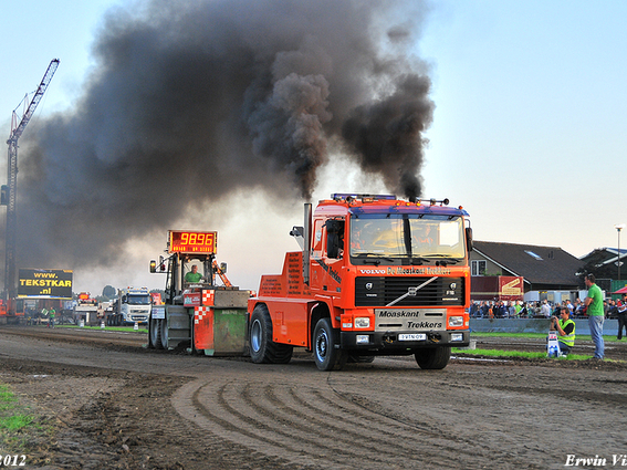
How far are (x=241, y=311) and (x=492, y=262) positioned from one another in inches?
1788

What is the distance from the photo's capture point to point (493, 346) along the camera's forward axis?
22000 mm

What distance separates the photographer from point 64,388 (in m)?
10.5

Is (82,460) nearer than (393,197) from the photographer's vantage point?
Yes

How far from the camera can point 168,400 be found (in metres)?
9.28

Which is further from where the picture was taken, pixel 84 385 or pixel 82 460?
pixel 84 385

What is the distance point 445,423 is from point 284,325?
761 centimetres

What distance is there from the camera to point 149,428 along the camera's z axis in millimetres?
7282

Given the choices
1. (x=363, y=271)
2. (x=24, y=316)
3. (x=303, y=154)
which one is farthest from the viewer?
(x=24, y=316)

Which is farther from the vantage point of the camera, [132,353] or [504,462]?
[132,353]

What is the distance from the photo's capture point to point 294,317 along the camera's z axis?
14.3 m

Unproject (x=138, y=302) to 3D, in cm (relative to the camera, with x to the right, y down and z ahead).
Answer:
(-1236, 477, 5018)

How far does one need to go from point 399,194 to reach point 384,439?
11200 mm

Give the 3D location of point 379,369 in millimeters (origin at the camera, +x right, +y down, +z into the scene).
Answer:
(1303, 2650, 14008)

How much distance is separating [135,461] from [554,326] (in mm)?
12793

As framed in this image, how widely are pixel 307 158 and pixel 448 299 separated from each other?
22.7 ft

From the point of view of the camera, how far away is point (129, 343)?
25194 mm

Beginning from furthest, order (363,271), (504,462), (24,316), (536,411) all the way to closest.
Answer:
(24,316), (363,271), (536,411), (504,462)

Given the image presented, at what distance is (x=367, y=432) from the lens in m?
6.89

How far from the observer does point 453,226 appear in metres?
13.1

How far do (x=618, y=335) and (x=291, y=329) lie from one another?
1682cm

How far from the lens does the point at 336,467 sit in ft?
18.2

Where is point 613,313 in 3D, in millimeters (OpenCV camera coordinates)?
(13704, 3591, 32791)
